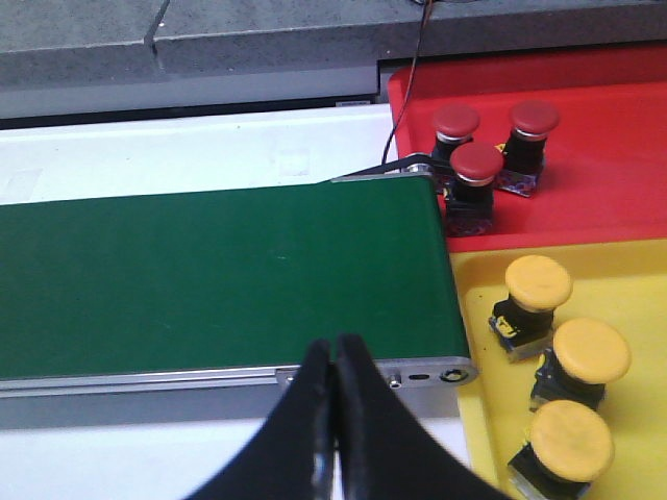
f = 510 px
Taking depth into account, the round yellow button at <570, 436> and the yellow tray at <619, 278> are seven inches apart.
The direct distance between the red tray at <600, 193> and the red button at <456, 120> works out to six inches.
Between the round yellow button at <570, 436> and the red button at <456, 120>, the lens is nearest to the round yellow button.
